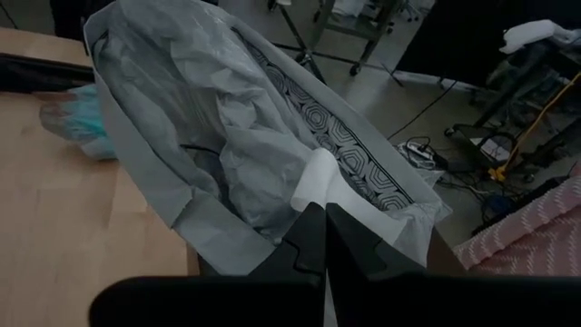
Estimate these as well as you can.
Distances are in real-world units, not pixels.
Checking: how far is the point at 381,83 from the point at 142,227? about 2832 millimeters
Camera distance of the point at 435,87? about 3295 millimeters
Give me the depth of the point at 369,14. about 2744 millimeters
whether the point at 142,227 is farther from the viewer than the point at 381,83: no
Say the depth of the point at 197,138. about 171 millimeters
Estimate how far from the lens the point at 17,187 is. about 371 millimeters
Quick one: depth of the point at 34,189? about 378 millimeters
